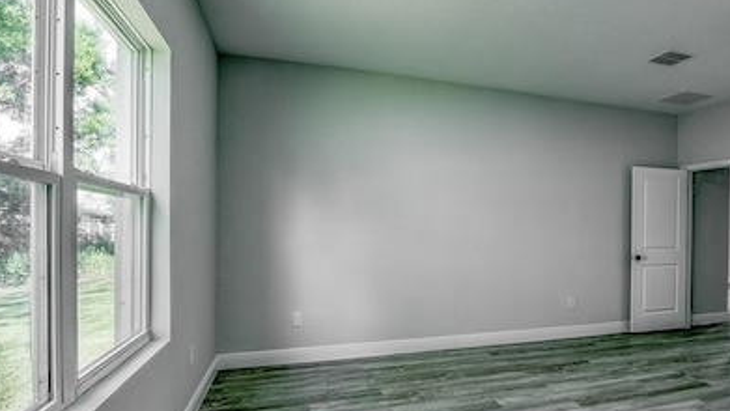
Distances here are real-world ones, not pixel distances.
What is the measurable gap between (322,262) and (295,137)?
1.14 m

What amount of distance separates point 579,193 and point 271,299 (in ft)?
11.3

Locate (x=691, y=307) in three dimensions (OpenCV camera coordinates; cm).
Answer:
(411, 127, 473)

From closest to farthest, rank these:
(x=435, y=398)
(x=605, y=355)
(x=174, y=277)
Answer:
(x=174, y=277)
(x=435, y=398)
(x=605, y=355)

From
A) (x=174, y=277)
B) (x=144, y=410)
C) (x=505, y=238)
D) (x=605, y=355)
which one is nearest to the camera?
(x=144, y=410)

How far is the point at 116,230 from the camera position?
2189 mm

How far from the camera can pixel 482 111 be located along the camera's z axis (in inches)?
176

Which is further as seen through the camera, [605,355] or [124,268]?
[605,355]

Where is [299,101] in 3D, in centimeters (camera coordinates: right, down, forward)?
(-51, -91, 420)

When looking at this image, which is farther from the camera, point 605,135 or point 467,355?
point 605,135

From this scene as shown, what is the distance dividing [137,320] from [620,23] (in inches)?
136

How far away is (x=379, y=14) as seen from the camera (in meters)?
3.12

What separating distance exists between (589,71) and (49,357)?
4.16 m

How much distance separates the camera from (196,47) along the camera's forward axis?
126 inches

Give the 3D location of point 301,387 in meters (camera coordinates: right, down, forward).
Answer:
(-0.44, 1.39, 3.39)

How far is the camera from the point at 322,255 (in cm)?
414

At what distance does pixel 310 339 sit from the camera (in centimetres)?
408

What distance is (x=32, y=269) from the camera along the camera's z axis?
1.46 metres

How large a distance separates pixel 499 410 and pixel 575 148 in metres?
3.19

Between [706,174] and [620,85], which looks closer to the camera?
[620,85]

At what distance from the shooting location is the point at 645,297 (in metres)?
4.56

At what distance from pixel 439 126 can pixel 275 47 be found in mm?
1599

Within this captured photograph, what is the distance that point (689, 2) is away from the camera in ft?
8.37
